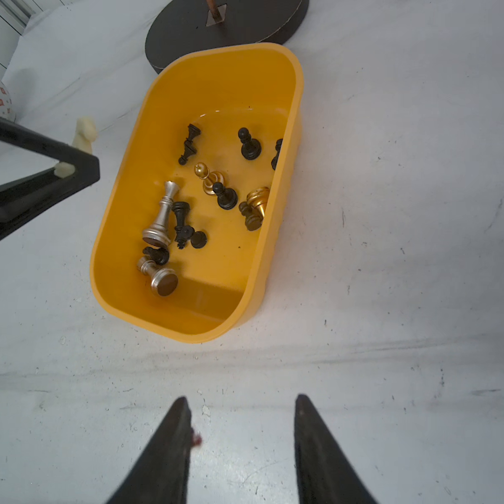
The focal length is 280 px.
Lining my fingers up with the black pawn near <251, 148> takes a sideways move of 1.0 centimetres right.
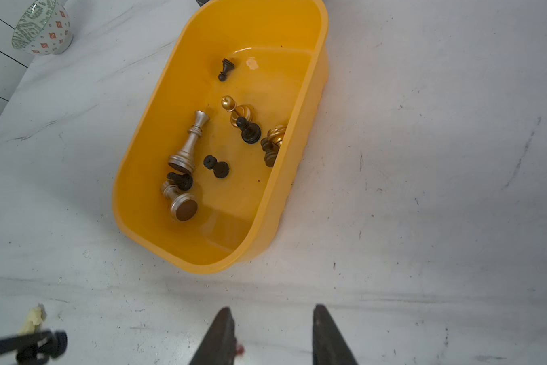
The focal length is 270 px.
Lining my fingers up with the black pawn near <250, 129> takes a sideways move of 2.3 centimetres left.
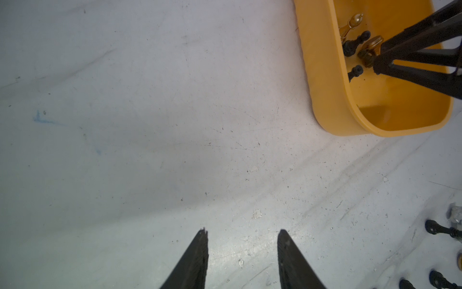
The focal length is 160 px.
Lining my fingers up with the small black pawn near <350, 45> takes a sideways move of 15.6 centimetres right.
